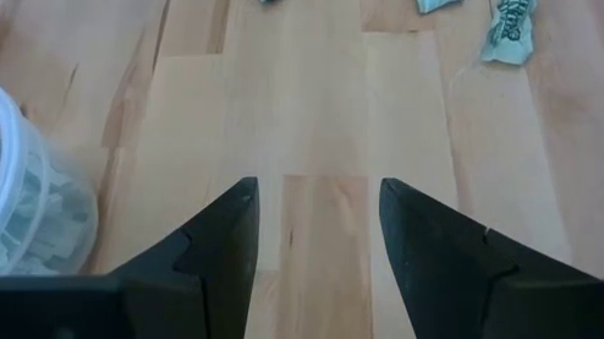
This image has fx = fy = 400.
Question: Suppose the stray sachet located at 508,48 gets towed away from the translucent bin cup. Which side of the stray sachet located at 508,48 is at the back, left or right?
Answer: left

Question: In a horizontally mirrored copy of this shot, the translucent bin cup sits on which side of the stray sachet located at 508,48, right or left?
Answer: right

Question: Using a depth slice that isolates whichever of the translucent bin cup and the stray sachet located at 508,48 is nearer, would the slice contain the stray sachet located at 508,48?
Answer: no

